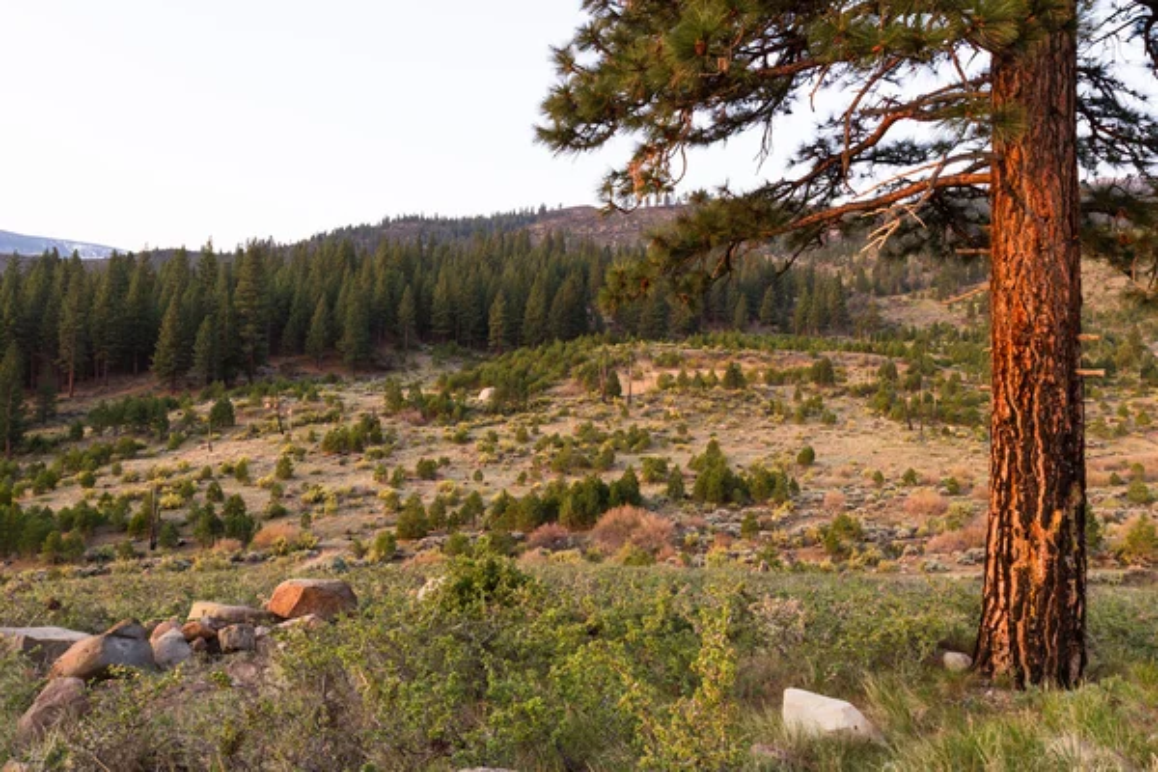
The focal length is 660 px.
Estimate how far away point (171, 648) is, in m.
4.824
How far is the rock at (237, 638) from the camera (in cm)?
509.8
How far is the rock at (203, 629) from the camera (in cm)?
520.7
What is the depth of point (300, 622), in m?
4.309
